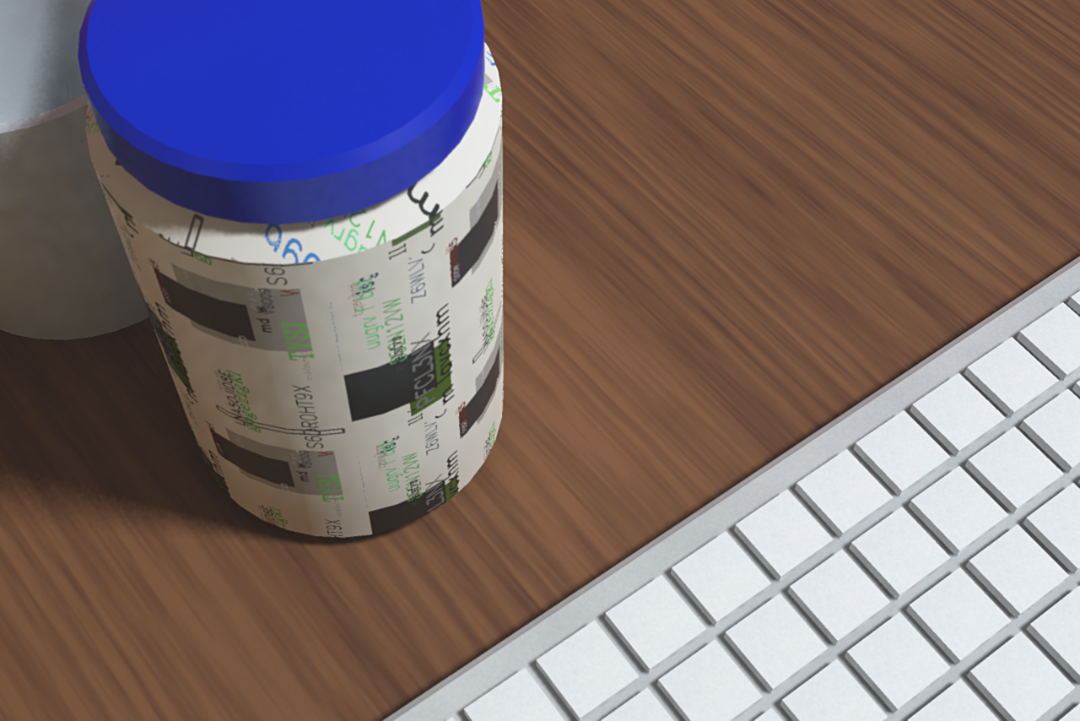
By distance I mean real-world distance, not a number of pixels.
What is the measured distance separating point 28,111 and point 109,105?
0.590 ft

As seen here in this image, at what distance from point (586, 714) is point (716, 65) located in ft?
0.71

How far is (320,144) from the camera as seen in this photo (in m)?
0.23

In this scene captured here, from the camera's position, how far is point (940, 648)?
0.31 m

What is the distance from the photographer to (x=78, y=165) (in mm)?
319

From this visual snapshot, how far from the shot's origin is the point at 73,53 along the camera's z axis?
0.39 metres

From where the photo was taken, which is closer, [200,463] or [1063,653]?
[1063,653]

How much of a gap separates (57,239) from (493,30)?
161 millimetres

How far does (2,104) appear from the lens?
0.39 m

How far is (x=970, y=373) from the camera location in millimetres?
348

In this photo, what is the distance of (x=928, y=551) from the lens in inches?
12.57

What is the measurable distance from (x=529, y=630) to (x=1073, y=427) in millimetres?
143

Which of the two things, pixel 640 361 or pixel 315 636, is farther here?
pixel 640 361

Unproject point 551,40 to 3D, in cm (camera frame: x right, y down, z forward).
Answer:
(0.4, -10.0, 43.3)

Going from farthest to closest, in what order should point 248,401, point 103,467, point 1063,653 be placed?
point 103,467, point 1063,653, point 248,401

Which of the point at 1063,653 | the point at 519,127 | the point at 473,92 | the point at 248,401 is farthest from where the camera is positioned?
the point at 519,127

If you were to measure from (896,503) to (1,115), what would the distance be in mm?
266

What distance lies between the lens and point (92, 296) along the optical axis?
0.35 meters

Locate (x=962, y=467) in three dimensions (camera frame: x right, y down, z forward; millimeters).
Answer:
(102, 26, 335)

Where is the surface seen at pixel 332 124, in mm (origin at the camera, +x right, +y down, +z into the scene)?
(-35, -40, 233)

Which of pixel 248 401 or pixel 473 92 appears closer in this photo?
pixel 473 92

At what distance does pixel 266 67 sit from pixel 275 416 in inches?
3.05

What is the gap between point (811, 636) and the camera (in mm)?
307
